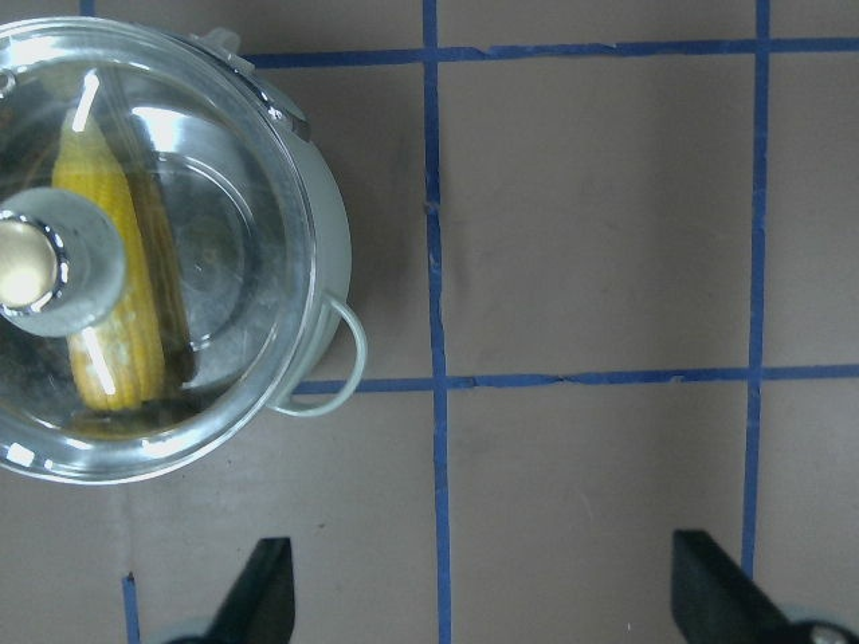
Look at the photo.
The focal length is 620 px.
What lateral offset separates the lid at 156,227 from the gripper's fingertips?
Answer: Just about 18.6 centimetres left.
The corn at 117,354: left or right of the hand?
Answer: Left, I think.
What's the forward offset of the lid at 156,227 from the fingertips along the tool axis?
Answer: Close to 24.3 centimetres.
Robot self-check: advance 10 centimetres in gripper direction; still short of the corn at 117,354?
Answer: Yes.
